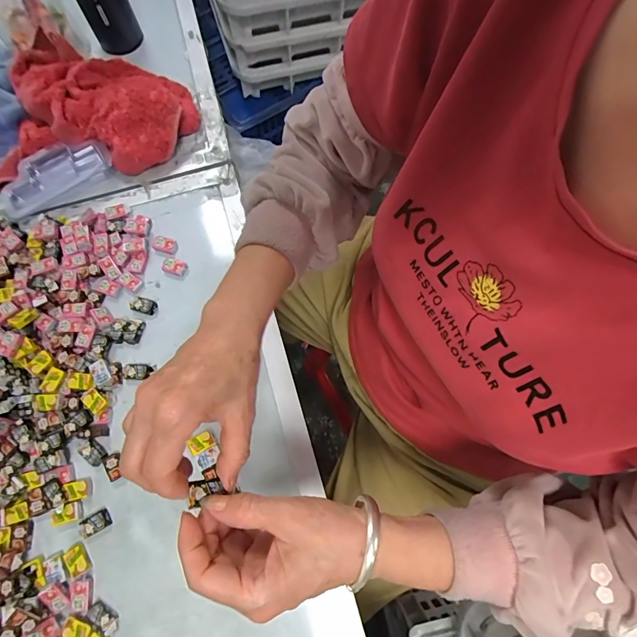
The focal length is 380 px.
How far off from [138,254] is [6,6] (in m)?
0.410

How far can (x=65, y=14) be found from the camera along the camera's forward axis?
0.533 meters

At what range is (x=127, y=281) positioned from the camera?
0.446 metres

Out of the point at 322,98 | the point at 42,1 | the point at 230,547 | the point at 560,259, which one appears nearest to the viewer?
the point at 560,259

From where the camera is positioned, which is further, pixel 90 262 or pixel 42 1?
pixel 42 1

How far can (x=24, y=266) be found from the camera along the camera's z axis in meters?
0.439

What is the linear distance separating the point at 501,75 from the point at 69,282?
1.490 ft

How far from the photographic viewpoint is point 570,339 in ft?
0.650

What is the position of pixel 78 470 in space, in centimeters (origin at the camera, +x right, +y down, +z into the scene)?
(-24.8, 15.7, 38.4)

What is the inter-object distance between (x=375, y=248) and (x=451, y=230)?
76 mm

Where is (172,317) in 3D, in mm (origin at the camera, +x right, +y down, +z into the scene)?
(-170, -1, 442)

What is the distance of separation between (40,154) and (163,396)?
448mm

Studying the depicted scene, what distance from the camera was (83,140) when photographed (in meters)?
0.488

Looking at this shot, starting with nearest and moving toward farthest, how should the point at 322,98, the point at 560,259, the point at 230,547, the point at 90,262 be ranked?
the point at 560,259 → the point at 230,547 → the point at 322,98 → the point at 90,262

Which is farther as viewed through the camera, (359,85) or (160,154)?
(160,154)

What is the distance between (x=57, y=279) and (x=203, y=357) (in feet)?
0.995

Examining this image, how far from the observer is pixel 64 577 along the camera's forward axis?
1.131ft

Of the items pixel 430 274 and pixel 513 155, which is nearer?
pixel 513 155

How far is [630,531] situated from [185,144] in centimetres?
58.3

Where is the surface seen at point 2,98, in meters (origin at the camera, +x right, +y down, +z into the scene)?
(-0.408, -0.282, 0.499)

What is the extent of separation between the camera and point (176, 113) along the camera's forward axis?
0.480m

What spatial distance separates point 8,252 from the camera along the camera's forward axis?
44.1 centimetres

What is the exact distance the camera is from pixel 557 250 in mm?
190
